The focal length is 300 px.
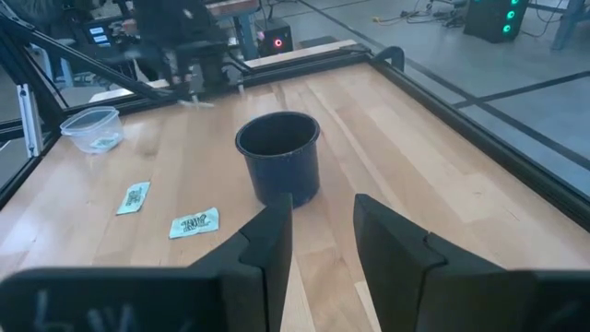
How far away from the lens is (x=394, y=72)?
0.631m

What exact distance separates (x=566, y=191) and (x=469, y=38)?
3.675 metres

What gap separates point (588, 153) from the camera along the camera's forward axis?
1640 mm

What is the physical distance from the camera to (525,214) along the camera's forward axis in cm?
32.4

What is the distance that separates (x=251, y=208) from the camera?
38.9 cm

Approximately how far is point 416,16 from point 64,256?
4.708 meters

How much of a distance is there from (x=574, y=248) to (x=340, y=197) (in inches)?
9.28

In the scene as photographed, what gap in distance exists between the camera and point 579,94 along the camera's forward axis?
212.1 cm

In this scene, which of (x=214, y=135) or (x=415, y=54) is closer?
(x=214, y=135)

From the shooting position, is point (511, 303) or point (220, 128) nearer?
point (511, 303)

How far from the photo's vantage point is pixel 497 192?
35.4 centimetres

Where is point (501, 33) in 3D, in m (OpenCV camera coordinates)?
(2.124, -1.344, 3.018)

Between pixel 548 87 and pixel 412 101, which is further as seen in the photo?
pixel 548 87

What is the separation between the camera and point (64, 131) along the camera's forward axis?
52.9cm

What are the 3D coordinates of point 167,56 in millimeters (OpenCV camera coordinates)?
(-185, -159, 436)

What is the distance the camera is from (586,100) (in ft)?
6.713

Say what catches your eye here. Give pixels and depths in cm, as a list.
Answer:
- cup (278, 157): 32.1 cm

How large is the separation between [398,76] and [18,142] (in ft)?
2.681
